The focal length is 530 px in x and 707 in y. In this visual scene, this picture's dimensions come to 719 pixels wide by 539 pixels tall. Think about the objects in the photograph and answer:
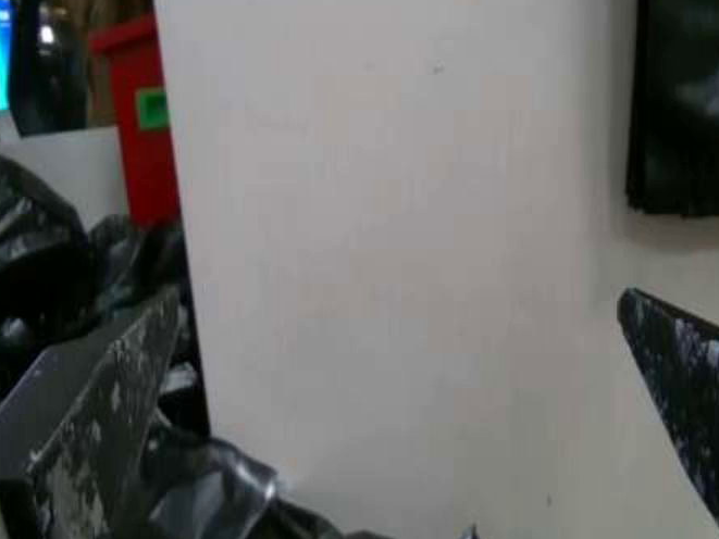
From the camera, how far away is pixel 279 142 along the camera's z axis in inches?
20.83

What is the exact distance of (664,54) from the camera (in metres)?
0.389

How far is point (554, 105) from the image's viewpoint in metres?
0.466

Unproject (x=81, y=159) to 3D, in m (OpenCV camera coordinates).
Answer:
(-0.434, -0.129, 0.823)

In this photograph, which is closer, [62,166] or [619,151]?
[619,151]

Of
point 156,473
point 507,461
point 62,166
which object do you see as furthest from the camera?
point 62,166

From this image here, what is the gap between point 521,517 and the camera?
0.538 meters

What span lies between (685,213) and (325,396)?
0.350m

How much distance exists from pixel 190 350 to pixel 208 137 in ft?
0.593

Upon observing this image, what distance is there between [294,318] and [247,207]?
0.325ft

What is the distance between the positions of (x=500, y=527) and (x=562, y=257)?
220 millimetres

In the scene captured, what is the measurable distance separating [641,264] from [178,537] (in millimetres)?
432

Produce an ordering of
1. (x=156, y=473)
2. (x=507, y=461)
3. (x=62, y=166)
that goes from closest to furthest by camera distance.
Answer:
(x=156, y=473) → (x=507, y=461) → (x=62, y=166)

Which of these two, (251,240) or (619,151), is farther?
(251,240)

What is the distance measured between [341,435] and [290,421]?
2.22 inches

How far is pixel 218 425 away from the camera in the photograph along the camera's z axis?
59.6 centimetres

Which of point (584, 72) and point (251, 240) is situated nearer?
point (584, 72)

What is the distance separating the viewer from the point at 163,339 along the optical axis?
0.119 meters

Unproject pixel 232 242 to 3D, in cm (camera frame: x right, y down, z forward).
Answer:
(-13.4, -2.0, 55.8)

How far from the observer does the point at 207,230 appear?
1.845 feet

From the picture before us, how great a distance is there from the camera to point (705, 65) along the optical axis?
386 millimetres

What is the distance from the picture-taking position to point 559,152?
472 mm

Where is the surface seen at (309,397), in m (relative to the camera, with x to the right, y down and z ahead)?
(-0.054, 0.103, 0.565)
